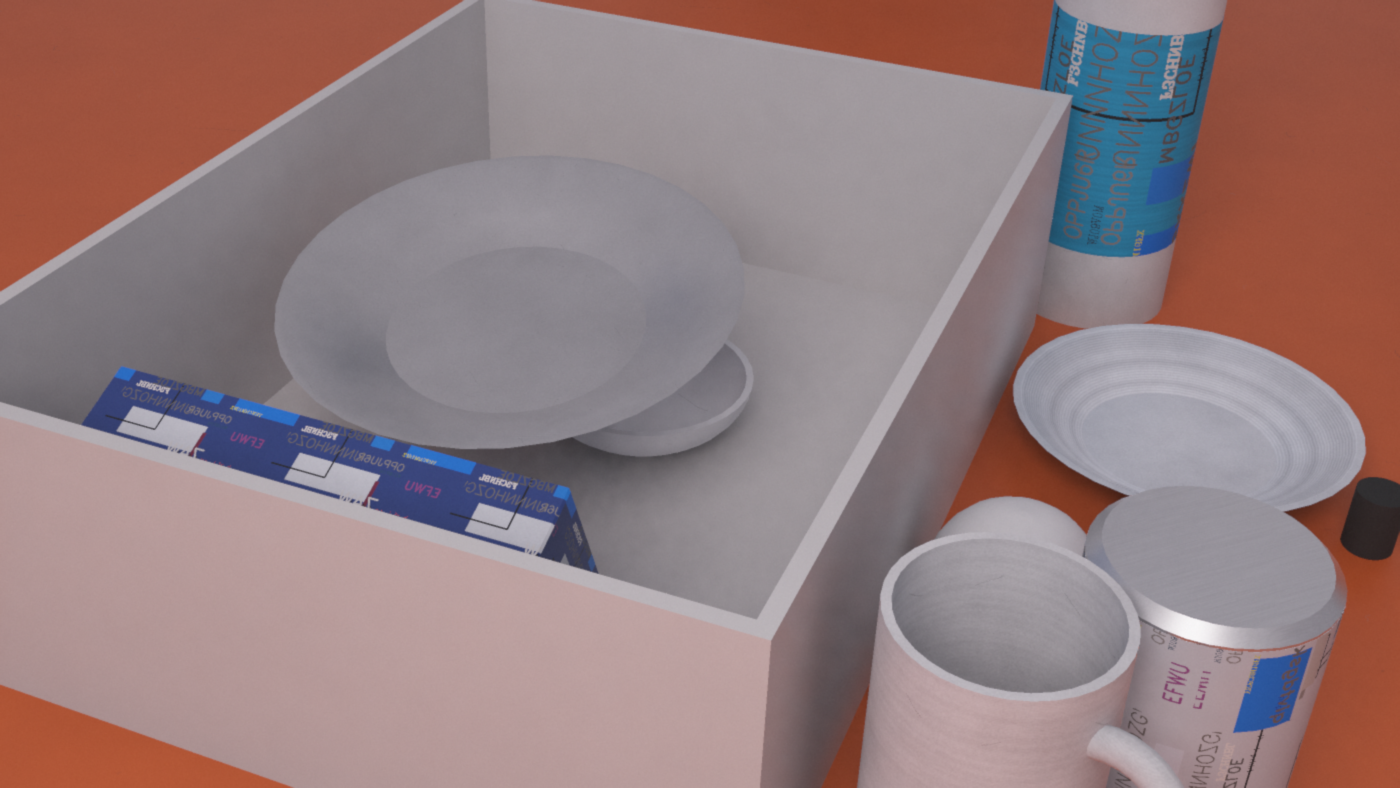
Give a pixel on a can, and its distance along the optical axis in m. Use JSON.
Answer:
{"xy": [1220, 630], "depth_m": 0.449}

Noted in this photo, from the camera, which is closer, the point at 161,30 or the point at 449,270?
the point at 449,270

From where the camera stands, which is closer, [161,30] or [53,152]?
[53,152]

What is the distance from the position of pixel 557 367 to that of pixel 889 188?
0.230 m

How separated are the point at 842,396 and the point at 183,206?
0.292 m

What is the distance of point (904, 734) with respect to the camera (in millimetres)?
443

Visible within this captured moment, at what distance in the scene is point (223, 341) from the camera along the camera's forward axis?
67.7 cm

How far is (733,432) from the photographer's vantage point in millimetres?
710

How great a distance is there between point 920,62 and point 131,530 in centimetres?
72.0

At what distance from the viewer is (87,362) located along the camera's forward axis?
60.0cm

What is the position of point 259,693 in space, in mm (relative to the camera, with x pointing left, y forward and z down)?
(138, 516, 94)

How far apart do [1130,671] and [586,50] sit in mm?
481

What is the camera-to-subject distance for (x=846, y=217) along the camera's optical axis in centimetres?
80.4

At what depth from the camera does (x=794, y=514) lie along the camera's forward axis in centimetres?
66.3

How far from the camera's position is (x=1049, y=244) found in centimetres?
79.1

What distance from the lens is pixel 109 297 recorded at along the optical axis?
0.603m

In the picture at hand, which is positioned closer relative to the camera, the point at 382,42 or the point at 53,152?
the point at 53,152

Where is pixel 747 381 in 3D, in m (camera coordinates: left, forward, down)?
(-0.020, 0.698, -0.005)
